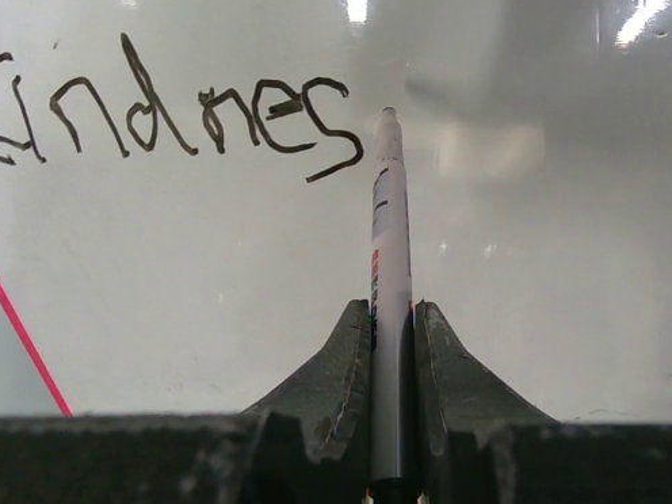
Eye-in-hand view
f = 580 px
If you measured straight from the point at (576, 409) to the point at (205, 300) with a ruler, what would you get in metres?
=> Somewhere around 0.190 m.
Camera distance of the point at (609, 435) in metres?
=> That's 0.032 m.
Looking at this photo, is the point at (667, 161) or the point at (576, 409) farther from where the picture was taken?
=> It would be the point at (576, 409).
For this image, is the point at (636, 202) less than 0.5 m away from the camera?
=> Yes.
From this vantage point, how far off is the point at (271, 175) in metres?
=> It's 0.241 m away.
Give the depth of the point at (16, 370) relative to the camera. (in metres)
=> 0.446 m or so.
Length of the straight line joining the point at (271, 175) and the point at (16, 370) in metres?
=> Roughly 0.312 m in a straight line.
Find the distance between the point at (205, 300) and the camera. (in metres)
=> The depth is 0.290 m.
